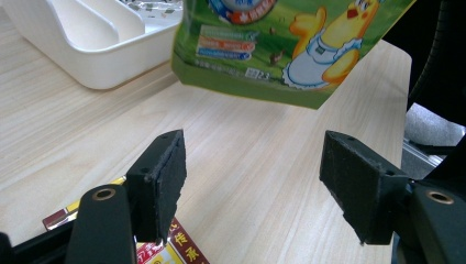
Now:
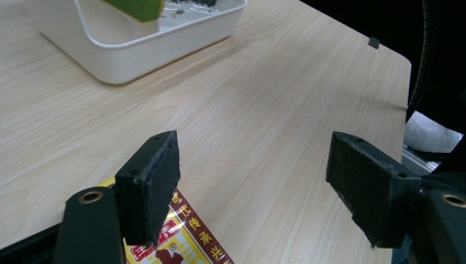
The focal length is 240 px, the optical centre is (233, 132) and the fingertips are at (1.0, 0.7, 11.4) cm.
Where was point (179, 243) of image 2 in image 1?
[164, 261]
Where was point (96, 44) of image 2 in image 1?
[77, 49]
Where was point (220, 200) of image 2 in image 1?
[210, 210]
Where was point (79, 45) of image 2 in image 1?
[62, 50]
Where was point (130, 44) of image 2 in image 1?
[113, 48]
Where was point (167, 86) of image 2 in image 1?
[156, 90]
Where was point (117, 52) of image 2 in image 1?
[100, 56]
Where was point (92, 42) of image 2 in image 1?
[74, 47]
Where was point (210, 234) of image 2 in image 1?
[197, 250]
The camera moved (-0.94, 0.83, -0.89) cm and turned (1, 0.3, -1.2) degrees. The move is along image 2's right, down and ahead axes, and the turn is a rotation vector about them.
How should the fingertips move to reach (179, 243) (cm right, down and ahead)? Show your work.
Same point in image 1: (164, 261)
Lens distortion: small
Corrected for the turn = (164, 261) rotated by (-1, -0.3, 1.2) degrees = (159, 265)
Parallax in y = 265 - 243 = 22 px
Pixels from centre = 265 - 132 = 133 px
Depth = (focal length × move down - pixels from centre × move ahead) / parallax = (240 × 0.83 - 133 × (-0.89)) / 22 = (199.2 - (-118.37)) / 22 = 317.57 / 22 = 14.4 cm
Right of the camera = (x - centre x) × depth / focal length = (179 - 233) × 14.4 / 240 = -3.2 cm
Down from the camera = (y - centre y) × depth / focal length = (243 - 132) × 14.4 / 240 = 6.7 cm
Offset = (right, down, depth) - fingertips = (-3.2, 6.7, 14.4) - (1.0, 0.7, 11.4) = (-4.2, 6.0, 3.0) cm
Would the fingertips close on that exact spot? no
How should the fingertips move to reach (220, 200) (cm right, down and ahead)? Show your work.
Same point in image 1: (210, 210)
Lens distortion: small
Corrected for the turn = (210, 210) rotated by (-1, -0.3, 1.2) degrees = (207, 214)
Parallax in y = 214 - 200 = 14 px
Pixels from centre = 214 - 132 = 82 px
Depth = (focal length × move down - pixels from centre × move ahead) / parallax = (240 × 0.83 - 82 × (-0.89)) / 14 = (199.2 - (-72.98)) / 14 = 272.18 / 14 = 19.4 cm
Right of the camera = (x - centre x) × depth / focal length = (220 - 233) × 19.4 / 240 = -1.1 cm
Down from the camera = (y - centre y) × depth / focal length = (200 - 132) × 19.4 / 240 = 5.5 cm
Offset = (right, down, depth) - fingertips = (-1.1, 5.5, 19.4) - (1.0, 0.7, 11.4) = (-2.1, 4.8, 8.0) cm
Would the fingertips close on that exact spot? no
